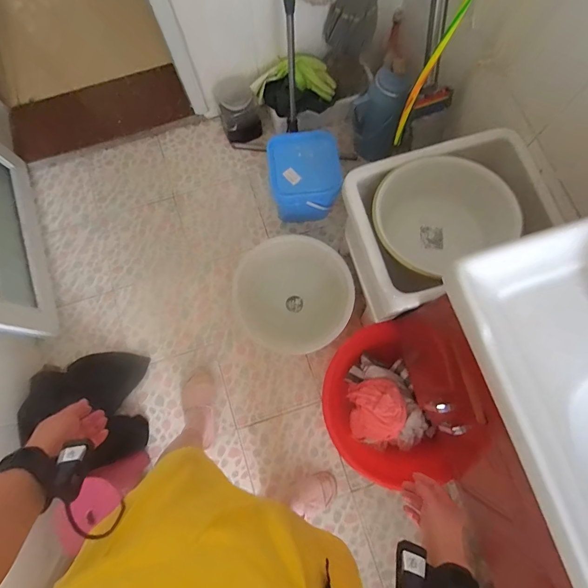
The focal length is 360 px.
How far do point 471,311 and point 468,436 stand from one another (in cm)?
69.9

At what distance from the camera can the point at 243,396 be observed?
128.3 centimetres

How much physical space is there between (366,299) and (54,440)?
3.133 ft

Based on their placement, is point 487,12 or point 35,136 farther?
point 35,136

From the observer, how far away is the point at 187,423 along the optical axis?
4.004ft

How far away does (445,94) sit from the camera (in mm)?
1091

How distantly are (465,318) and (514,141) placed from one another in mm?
631

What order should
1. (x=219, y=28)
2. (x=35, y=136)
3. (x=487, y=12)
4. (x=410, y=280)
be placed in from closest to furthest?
1. (x=410, y=280)
2. (x=487, y=12)
3. (x=219, y=28)
4. (x=35, y=136)

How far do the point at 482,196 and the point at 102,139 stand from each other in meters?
1.497

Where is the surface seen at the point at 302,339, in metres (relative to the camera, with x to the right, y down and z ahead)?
(0.030, 0.162, 1.283)

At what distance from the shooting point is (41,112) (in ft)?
4.909

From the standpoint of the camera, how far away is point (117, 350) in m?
1.324

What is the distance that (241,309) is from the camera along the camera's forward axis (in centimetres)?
132.6

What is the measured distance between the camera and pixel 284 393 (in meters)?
1.279

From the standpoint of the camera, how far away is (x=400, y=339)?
1.227 metres

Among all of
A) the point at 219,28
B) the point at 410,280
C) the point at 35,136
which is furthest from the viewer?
the point at 35,136

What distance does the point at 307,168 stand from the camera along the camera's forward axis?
120.2cm

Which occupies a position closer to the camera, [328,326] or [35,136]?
[328,326]

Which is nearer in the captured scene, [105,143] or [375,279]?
[375,279]

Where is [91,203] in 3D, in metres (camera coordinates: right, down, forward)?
(-0.816, -0.363, 1.464)

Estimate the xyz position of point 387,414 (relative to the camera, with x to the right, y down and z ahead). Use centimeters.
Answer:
(29.8, 38.4, 115.7)

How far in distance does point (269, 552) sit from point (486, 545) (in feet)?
2.882

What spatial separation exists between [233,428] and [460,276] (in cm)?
97.4
